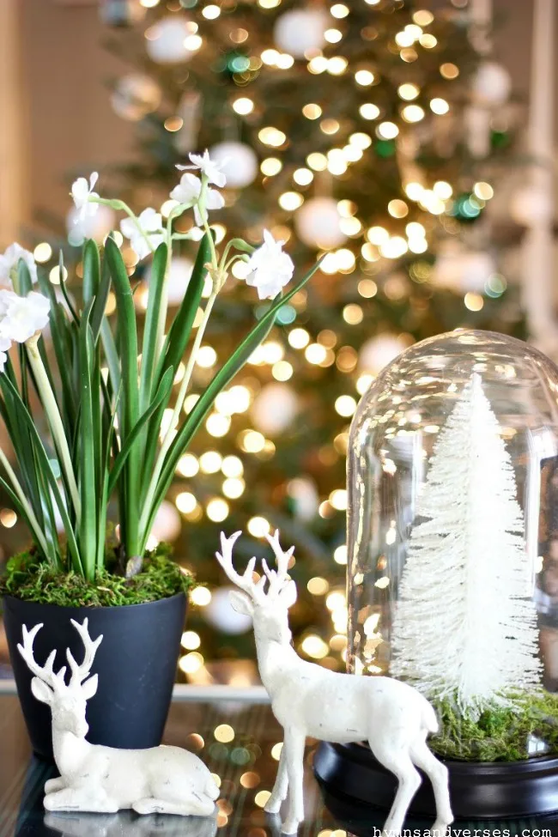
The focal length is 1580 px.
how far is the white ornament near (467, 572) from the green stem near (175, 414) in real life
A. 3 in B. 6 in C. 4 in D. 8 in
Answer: D. 8 in
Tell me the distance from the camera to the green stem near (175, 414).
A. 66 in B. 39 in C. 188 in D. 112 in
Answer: B. 39 in
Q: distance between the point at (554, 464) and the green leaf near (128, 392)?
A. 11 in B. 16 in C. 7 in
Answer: A. 11 in
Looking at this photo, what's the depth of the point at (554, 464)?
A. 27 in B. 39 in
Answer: B. 39 in
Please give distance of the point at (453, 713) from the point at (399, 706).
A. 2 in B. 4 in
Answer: B. 4 in
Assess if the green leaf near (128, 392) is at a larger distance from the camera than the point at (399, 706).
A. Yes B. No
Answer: A. Yes
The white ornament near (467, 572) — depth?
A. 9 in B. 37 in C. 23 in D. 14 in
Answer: B. 37 in
